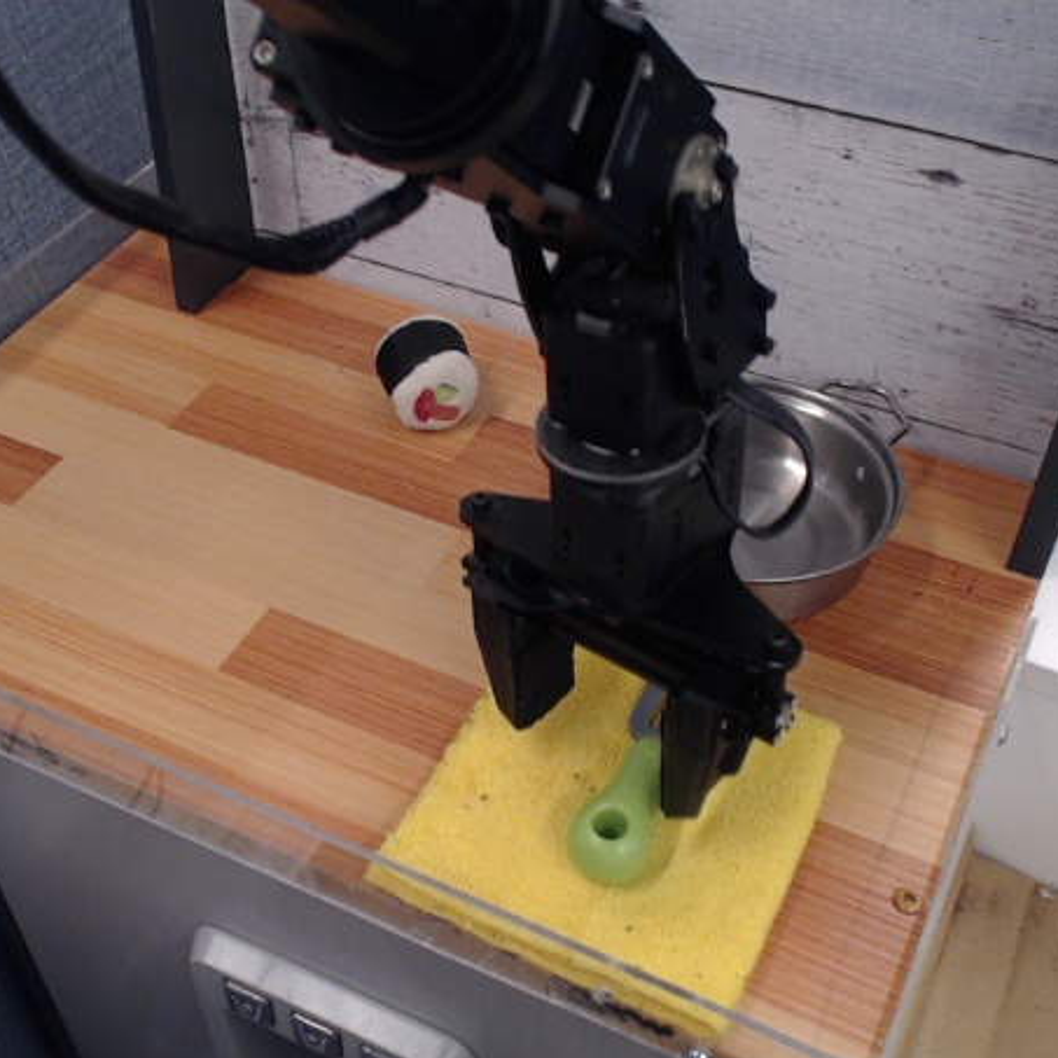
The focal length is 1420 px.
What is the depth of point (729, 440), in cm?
35.0
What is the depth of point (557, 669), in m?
0.41
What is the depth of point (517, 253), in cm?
30.9
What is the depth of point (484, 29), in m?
0.21
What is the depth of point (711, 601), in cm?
35.1
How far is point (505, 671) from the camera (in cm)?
39.5
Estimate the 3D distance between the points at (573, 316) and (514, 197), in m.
0.05
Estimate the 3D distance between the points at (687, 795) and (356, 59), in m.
0.22
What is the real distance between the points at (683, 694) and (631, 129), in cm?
14.7
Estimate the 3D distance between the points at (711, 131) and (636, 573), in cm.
10.6
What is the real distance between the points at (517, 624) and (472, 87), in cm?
19.3
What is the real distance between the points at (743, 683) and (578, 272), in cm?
10.8
